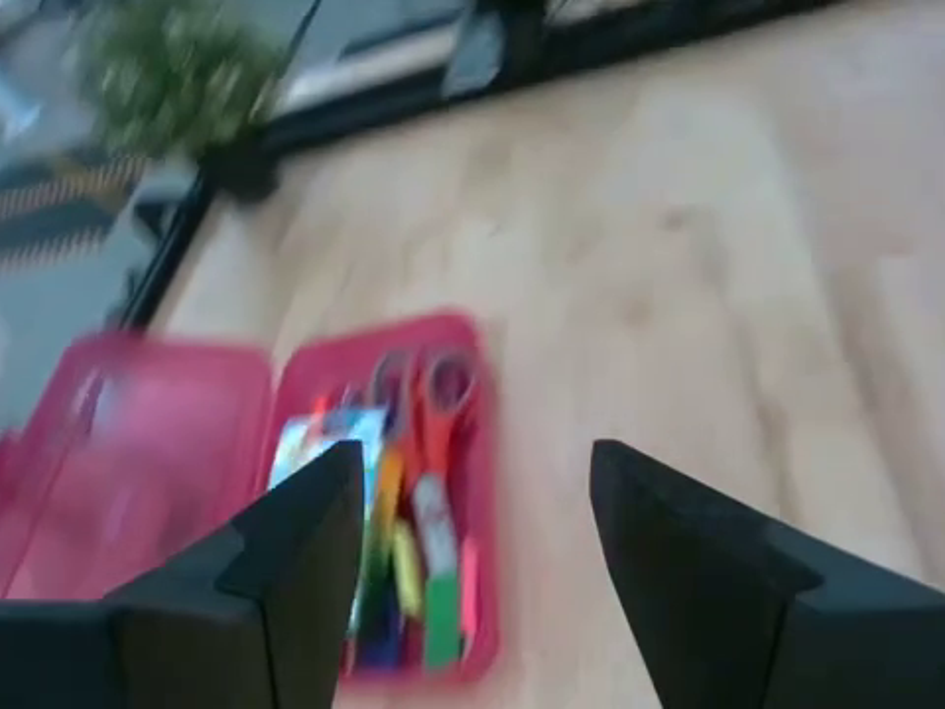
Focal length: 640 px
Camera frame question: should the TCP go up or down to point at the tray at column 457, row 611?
down
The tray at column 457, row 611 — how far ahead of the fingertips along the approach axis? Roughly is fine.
~15 cm
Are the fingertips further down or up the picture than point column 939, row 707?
up
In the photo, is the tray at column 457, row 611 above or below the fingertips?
below
